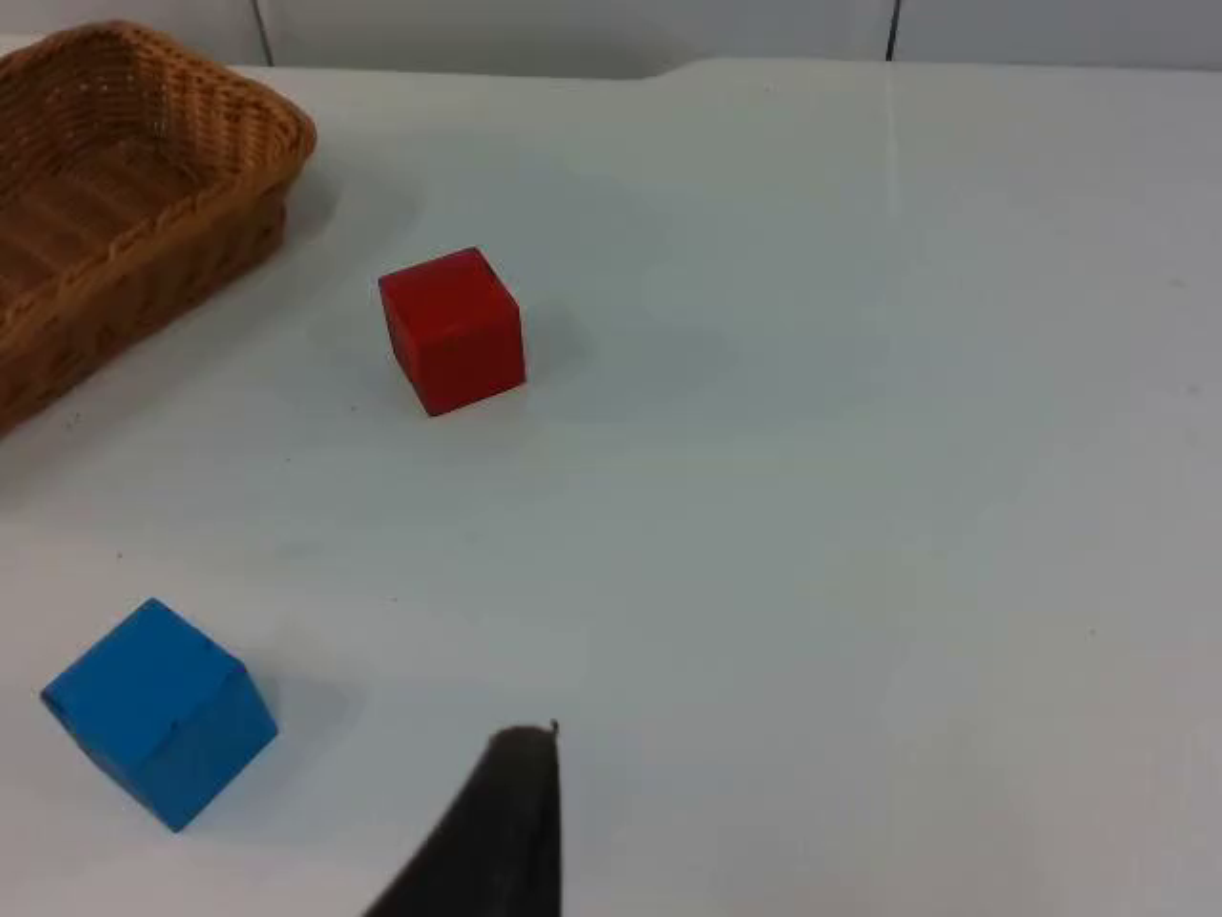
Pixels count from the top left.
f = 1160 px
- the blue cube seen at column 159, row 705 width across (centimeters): 7
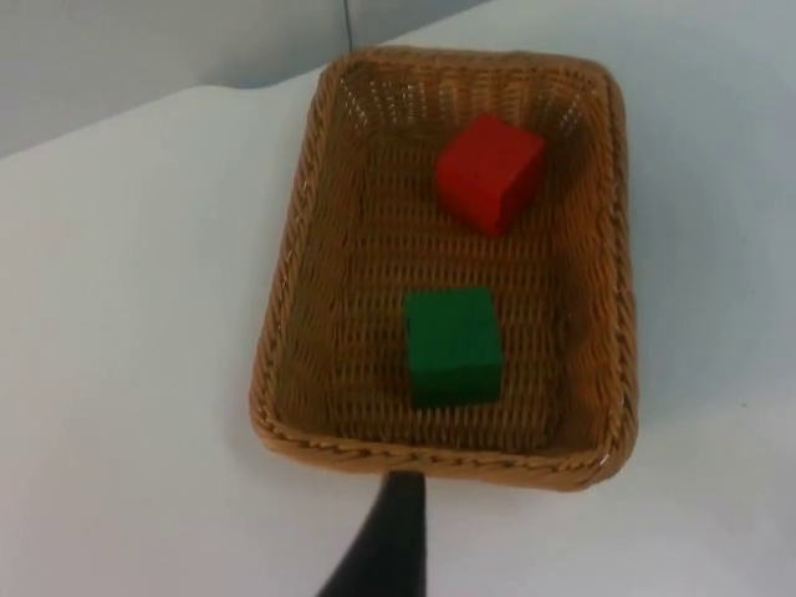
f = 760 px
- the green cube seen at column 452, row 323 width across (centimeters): 5
